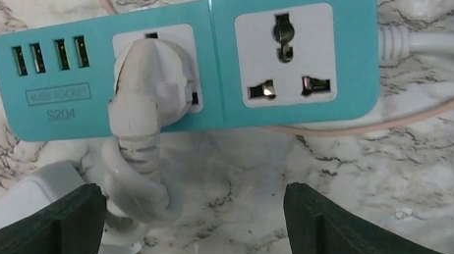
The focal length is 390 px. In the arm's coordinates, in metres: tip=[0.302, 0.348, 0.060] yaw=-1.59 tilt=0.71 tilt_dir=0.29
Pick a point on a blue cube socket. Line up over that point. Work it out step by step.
Blue cube socket: pixel (53, 70)
Where the gripper would land: (220, 166)
Gap right in the image ≈ -0.064 m
Gap up in the image ≈ 0.047 m
Image right, in the arm's axes = (cos(yaw), sin(yaw)) = (cos(-1.59), sin(-1.59)) = (-0.019, -1.000)
Image up, in the arm's axes = (-sin(yaw), cos(yaw)) = (1.000, -0.019)
Move = gap right × image right + gap up × image up = -0.064 × (-0.019, -1.000) + 0.047 × (1.000, -0.019) = (0.048, 0.063) m
Goal = tip + move = (0.302, 0.348) + (0.048, 0.063) = (0.350, 0.411) m
Length of the move = √(0.048² + 0.063²) = 0.079 m
Lined up before moving (within 0.02 m)? 0.079 ≥ 0.02, so no
